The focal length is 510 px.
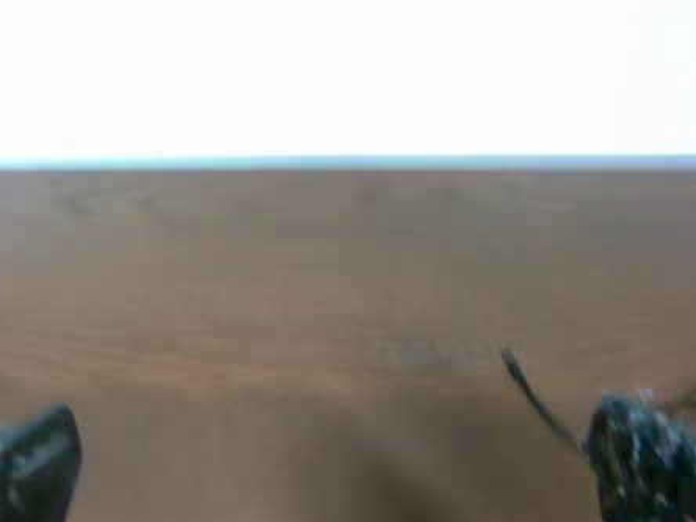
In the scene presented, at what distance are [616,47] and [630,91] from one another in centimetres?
5.5

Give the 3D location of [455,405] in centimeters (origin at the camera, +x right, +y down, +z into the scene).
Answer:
(7.5, 10.1, 35.9)

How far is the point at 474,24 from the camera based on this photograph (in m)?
0.533

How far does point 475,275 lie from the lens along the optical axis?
1.524 feet

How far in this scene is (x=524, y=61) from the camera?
0.557m

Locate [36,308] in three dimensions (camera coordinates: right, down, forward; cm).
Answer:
(-26.8, 4.1, 42.2)

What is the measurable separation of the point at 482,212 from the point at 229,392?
32.4 centimetres

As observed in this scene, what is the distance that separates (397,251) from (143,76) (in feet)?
1.152

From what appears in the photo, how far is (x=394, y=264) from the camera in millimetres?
474

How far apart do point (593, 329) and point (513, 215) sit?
0.529 feet

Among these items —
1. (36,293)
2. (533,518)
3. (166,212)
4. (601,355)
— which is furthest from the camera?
(166,212)

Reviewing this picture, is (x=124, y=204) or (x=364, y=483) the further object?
(x=124, y=204)

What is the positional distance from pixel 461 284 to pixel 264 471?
234mm

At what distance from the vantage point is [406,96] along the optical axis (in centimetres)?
57.8

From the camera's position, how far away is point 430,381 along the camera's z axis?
0.374 meters

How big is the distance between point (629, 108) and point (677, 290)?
244mm

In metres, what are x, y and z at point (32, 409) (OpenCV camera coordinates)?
(-0.224, 0.106, 0.346)

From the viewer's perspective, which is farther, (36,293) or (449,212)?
(449,212)

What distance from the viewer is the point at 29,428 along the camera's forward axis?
78 millimetres

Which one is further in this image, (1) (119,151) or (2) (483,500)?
(1) (119,151)

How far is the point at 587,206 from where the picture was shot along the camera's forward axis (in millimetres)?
553

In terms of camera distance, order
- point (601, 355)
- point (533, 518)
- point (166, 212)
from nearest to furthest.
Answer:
point (533, 518) → point (601, 355) → point (166, 212)

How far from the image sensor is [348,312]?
0.426 metres
